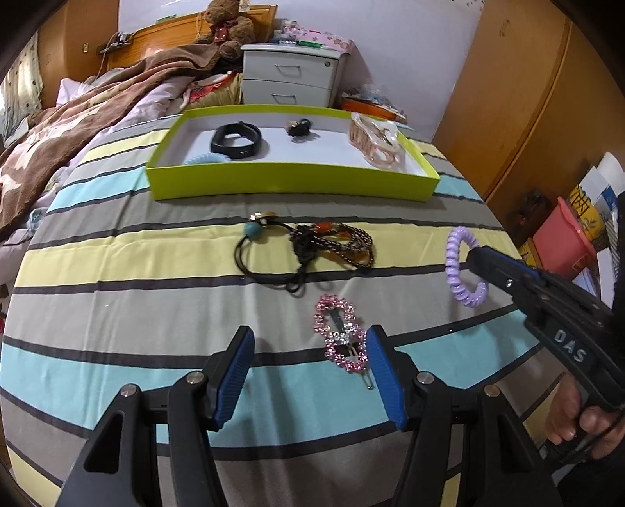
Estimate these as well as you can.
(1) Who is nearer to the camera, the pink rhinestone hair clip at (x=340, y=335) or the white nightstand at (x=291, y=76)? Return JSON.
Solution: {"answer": "pink rhinestone hair clip"}
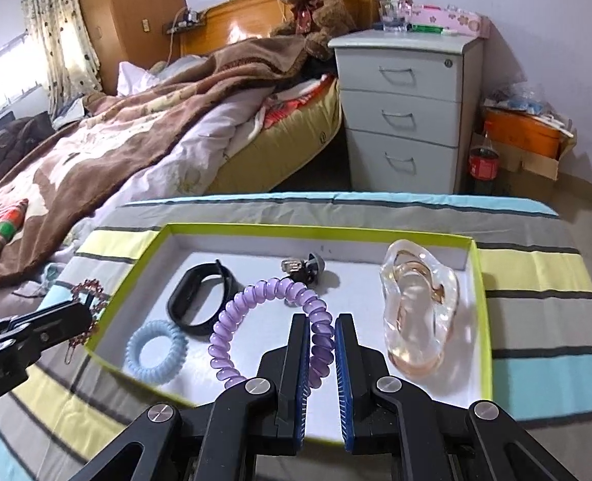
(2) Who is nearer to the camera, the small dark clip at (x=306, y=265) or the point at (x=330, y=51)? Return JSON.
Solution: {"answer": "small dark clip at (x=306, y=265)"}
